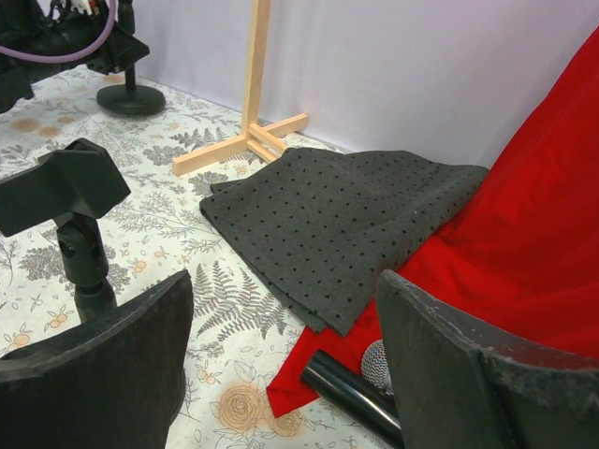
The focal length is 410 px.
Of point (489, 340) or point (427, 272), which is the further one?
point (427, 272)

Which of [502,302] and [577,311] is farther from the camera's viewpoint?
[502,302]

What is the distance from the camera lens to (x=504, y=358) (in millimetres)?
68

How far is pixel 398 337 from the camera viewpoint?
11.9 centimetres

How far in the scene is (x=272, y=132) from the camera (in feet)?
2.214

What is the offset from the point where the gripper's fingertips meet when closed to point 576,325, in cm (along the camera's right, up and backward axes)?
(18.3, -4.4, -11.2)

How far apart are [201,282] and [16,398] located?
0.404 m

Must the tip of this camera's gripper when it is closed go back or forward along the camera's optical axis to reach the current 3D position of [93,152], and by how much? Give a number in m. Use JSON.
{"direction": "forward", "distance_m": 0.028}

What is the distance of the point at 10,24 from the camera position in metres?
0.454

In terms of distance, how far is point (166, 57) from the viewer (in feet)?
2.466

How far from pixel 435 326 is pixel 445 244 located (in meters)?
0.439

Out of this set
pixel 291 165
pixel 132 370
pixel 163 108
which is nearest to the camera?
pixel 132 370

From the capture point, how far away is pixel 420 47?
59.1 cm

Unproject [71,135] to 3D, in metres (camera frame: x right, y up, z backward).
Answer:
(-0.344, 0.135, -0.597)

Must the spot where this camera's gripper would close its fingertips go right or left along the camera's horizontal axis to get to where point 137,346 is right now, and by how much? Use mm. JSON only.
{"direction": "left", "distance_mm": 32}

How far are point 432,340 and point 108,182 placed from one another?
0.511ft

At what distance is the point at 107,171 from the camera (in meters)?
0.180

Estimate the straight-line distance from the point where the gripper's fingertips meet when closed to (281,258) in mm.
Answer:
330

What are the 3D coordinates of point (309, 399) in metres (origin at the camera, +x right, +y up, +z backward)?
(0.009, -0.162, -0.372)

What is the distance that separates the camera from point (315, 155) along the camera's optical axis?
22.39 inches

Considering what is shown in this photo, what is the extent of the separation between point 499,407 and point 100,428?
0.232 ft

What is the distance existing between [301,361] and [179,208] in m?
0.260

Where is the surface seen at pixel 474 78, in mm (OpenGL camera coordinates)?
(252, 211, -590)

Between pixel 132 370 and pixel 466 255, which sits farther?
pixel 466 255

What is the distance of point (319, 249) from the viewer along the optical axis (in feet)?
1.611

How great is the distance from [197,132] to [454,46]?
1.341ft

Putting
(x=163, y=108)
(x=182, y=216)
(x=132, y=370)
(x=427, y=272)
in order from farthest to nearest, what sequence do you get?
(x=163, y=108) > (x=182, y=216) > (x=427, y=272) > (x=132, y=370)
